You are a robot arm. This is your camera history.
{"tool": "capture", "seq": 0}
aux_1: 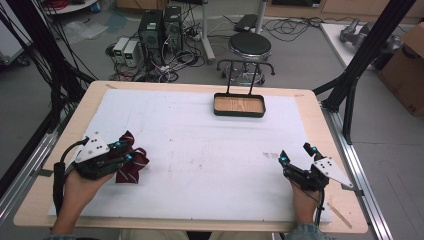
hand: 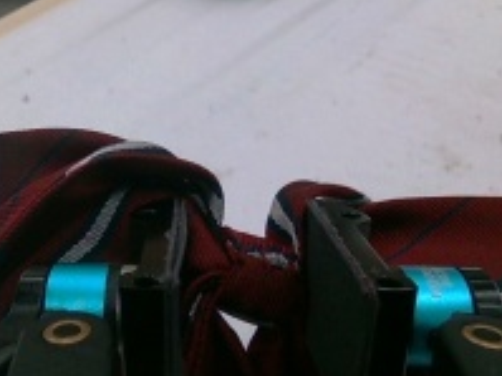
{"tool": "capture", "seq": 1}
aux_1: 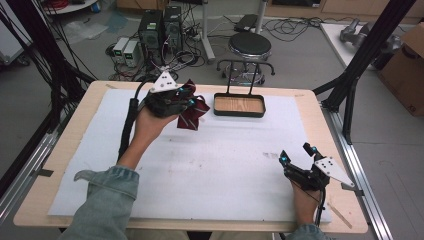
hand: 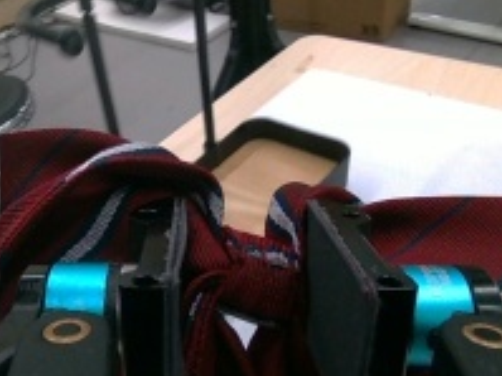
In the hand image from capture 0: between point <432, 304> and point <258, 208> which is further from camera Point <258, 208>.
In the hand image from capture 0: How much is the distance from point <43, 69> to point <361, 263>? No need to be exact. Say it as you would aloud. Thirty-five centimetres.
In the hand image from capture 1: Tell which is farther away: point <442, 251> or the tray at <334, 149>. The tray at <334, 149>.
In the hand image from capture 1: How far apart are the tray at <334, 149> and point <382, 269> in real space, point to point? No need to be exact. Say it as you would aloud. Thirty-six centimetres.
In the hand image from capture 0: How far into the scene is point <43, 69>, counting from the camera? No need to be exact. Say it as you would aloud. Thirty-seven centimetres.
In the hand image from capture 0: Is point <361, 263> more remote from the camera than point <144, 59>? No.
